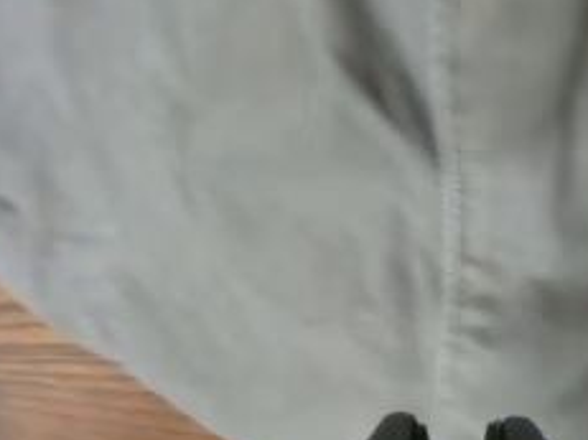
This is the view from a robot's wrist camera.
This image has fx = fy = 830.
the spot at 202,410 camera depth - 0.29 m.
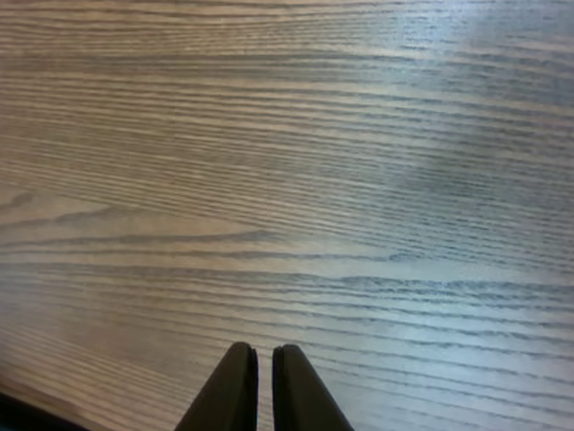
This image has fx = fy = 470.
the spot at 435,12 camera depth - 0.19 m.
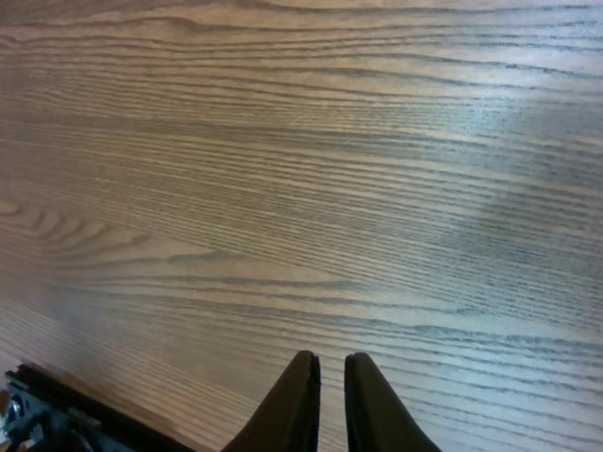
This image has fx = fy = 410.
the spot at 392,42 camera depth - 0.21 m.
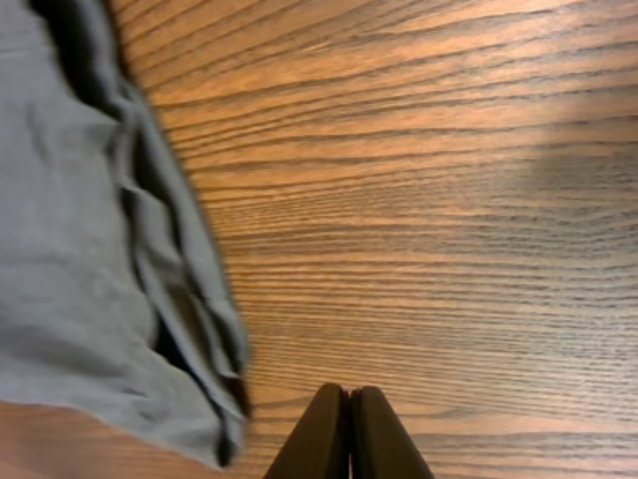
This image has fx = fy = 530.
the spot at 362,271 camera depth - 0.23 m.
